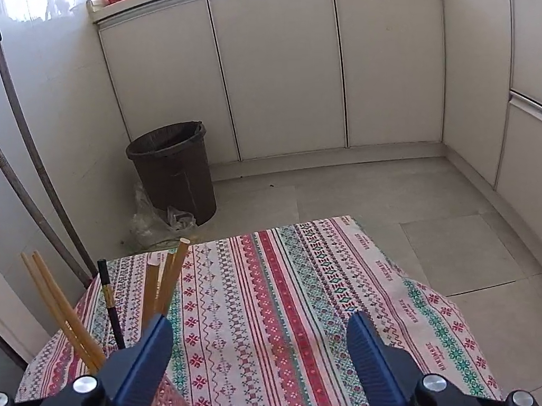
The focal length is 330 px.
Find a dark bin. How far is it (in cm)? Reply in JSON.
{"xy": [170, 159], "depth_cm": 87.6}
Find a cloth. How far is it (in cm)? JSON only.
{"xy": [261, 304], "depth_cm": 40.8}
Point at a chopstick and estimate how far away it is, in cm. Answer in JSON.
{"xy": [76, 345], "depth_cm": 24.4}
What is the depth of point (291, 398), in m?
0.31
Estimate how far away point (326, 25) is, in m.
0.87
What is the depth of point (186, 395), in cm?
32.8
